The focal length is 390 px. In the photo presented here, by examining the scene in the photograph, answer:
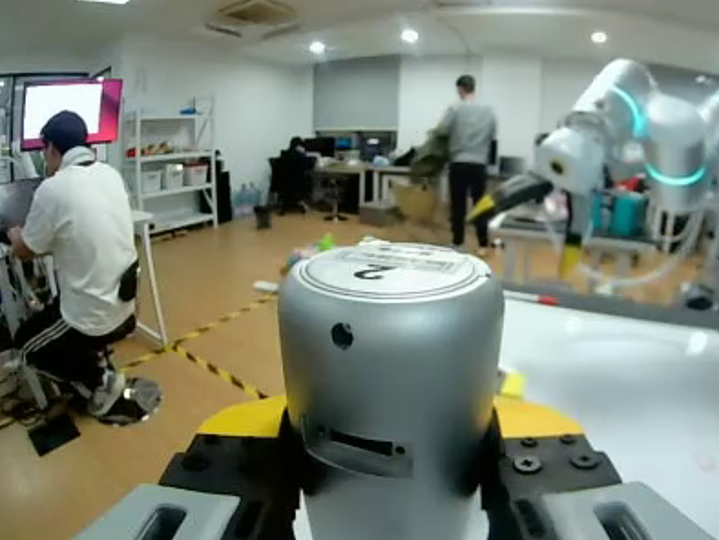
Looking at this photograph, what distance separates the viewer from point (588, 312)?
2.115 feet

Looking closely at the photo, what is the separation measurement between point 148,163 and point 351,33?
9.835 feet

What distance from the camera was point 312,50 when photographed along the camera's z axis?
4.895 m

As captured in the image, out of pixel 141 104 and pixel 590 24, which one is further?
pixel 141 104

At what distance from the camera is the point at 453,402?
7.3cm

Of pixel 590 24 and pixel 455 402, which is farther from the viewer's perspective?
pixel 590 24

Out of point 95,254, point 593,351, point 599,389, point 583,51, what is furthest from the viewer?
point 583,51

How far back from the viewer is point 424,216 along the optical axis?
12.435 ft

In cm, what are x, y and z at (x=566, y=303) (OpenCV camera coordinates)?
(40.7, 7.5, 68.8)

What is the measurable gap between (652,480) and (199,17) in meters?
4.867

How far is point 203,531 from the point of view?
2.08 inches

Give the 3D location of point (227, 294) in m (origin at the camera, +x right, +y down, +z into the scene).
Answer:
(-0.981, 0.194, 2.753)

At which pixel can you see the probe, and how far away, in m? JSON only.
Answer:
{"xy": [389, 424], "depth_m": 0.072}

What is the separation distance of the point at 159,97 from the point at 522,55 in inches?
187.21

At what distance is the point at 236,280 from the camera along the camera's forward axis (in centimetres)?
304.3

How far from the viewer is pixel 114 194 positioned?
1.214m

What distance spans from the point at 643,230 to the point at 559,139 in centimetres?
136.9

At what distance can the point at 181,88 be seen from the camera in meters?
4.211
